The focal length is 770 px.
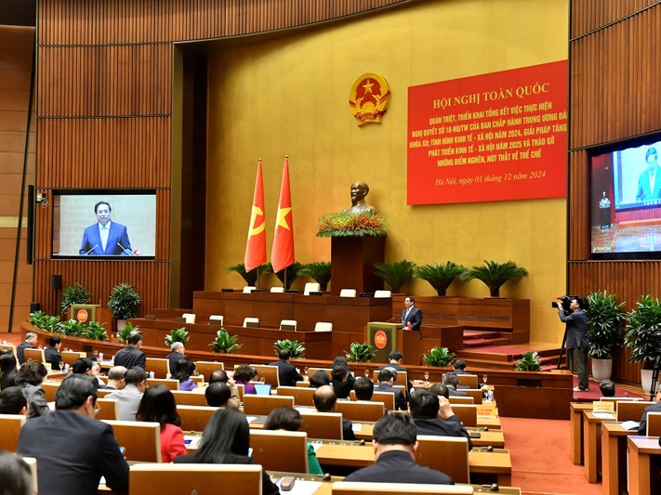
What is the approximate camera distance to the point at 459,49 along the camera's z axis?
14338 millimetres

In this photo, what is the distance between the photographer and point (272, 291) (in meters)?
14.2

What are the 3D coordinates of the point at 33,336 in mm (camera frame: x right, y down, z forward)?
(-3639, 1095, 9543)

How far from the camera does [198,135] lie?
1857 cm

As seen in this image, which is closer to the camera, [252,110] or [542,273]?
[542,273]

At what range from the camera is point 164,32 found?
1748cm

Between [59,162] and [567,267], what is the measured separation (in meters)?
11.6

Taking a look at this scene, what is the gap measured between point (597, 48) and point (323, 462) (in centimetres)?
954

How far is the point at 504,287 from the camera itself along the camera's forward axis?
13.5 metres

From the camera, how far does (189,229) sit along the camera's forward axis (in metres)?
18.2

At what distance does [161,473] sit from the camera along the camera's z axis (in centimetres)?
241

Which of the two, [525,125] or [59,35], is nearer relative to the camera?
[525,125]

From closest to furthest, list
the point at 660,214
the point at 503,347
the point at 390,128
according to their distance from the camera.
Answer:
the point at 660,214, the point at 503,347, the point at 390,128

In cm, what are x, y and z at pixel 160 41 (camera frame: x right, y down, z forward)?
(-383, -465, 1747)

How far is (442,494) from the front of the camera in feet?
6.96

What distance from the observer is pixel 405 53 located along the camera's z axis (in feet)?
49.7

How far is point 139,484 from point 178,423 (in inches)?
47.0

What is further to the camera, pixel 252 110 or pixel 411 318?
pixel 252 110

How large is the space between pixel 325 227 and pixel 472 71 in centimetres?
395

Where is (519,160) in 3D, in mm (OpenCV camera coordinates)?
(3291, -1524, 13390)

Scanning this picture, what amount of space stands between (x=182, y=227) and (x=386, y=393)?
13273 mm

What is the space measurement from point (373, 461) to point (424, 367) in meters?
5.49

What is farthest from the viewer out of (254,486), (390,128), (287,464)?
(390,128)
